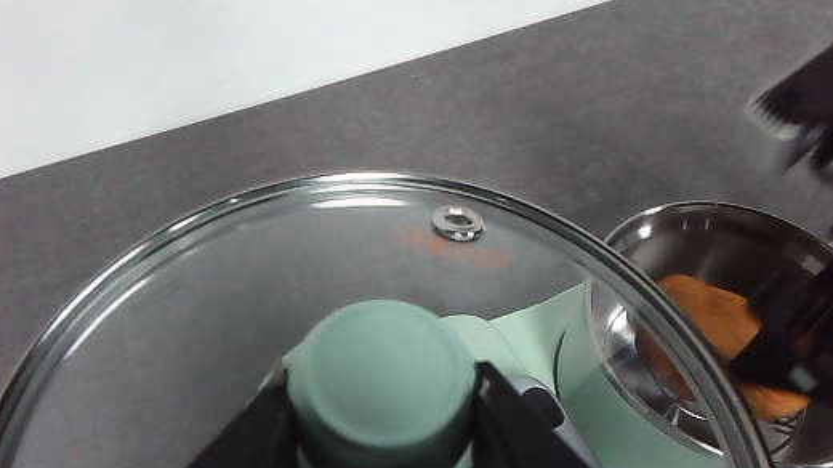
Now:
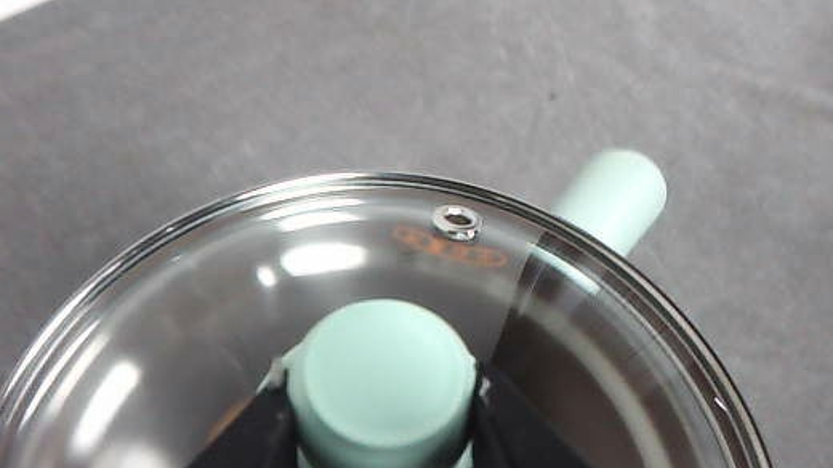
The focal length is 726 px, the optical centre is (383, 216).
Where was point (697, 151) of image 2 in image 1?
out of view
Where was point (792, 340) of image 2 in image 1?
out of view
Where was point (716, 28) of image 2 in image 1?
out of view
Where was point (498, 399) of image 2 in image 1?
on the gripper
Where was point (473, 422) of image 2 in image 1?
on the gripper
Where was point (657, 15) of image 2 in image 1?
out of view
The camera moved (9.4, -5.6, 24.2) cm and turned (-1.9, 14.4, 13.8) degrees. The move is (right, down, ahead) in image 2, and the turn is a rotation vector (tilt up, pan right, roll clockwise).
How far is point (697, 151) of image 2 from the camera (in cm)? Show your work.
Same point in image 1: out of view, so can't triangulate
Estimated depth ≈ 43.9 cm
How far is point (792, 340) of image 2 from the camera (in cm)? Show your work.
Same point in image 1: out of view, so can't triangulate
Estimated depth ≈ 36.3 cm
